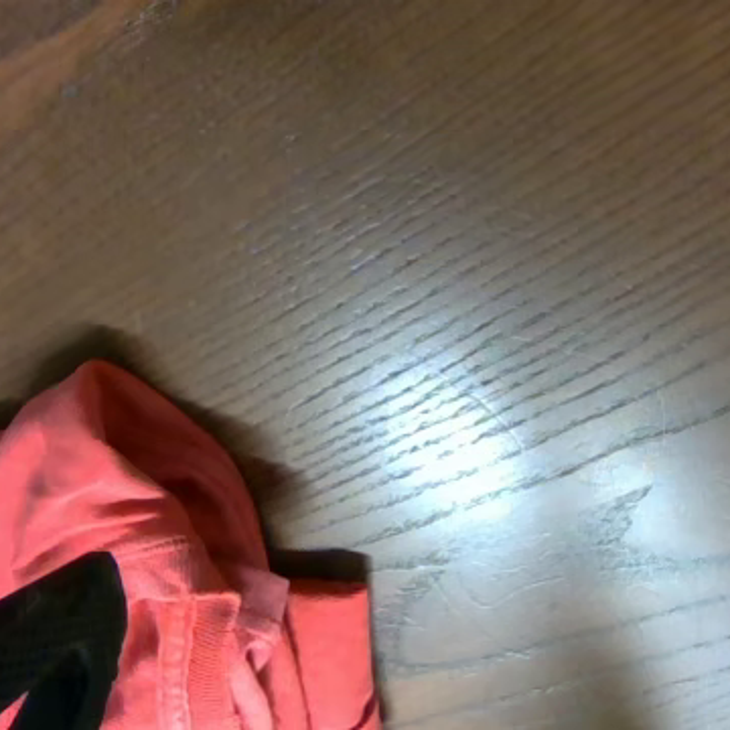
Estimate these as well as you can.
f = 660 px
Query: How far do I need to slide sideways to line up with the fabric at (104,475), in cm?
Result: Just about 9.4 centimetres left.
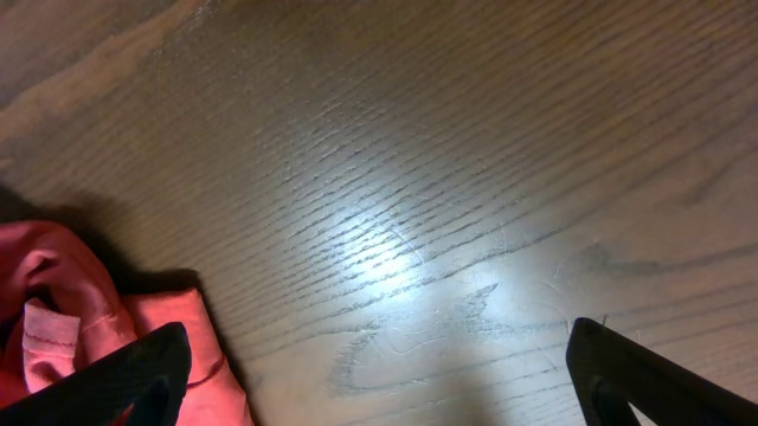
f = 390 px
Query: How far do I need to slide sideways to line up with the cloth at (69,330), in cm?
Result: Just about 15.1 centimetres left.
